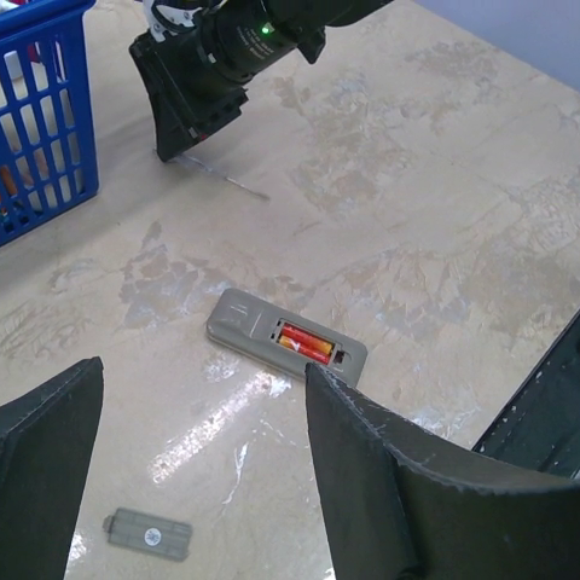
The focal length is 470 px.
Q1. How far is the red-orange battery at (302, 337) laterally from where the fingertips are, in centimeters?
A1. right by 7.0

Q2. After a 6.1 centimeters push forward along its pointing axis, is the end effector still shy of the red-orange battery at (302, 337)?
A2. Yep

